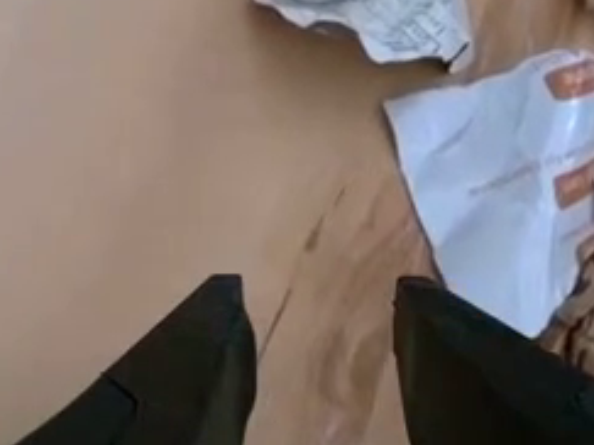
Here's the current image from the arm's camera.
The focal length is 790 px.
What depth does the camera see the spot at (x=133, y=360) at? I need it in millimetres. approx. 77 mm
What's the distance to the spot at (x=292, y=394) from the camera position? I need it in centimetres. approx. 20.1 cm
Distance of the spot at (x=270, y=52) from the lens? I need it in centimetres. approx. 22.1 cm
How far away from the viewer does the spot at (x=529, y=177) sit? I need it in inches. approx. 9.1 in
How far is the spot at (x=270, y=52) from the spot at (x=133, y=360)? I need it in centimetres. approx. 15.7 cm
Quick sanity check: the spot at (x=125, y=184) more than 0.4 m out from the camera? no
